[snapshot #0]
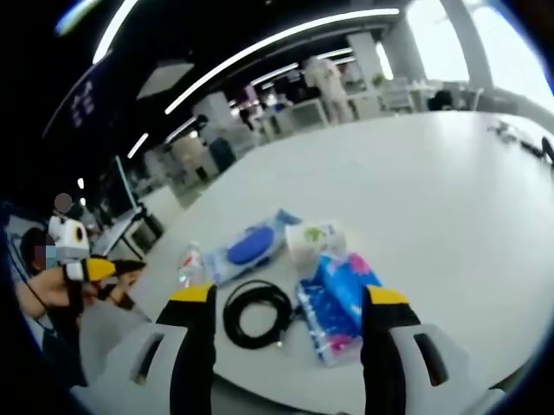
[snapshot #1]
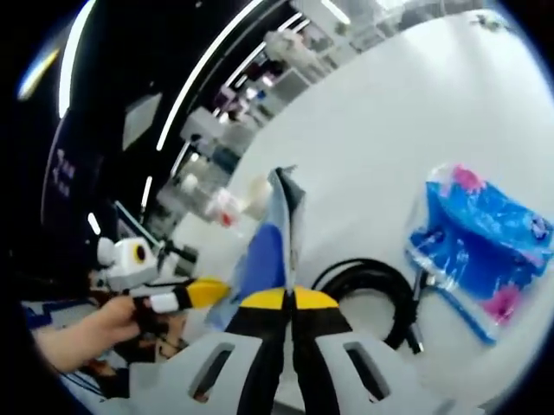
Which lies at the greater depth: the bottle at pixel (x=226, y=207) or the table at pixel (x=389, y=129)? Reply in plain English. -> That would be the bottle.
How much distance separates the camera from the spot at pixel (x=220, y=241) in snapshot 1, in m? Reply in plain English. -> 0.514 meters, roughly.
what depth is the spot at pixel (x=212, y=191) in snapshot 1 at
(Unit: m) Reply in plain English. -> Approximately 0.298 meters.
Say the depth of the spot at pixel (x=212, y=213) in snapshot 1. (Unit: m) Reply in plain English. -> I'd say 0.300 meters.
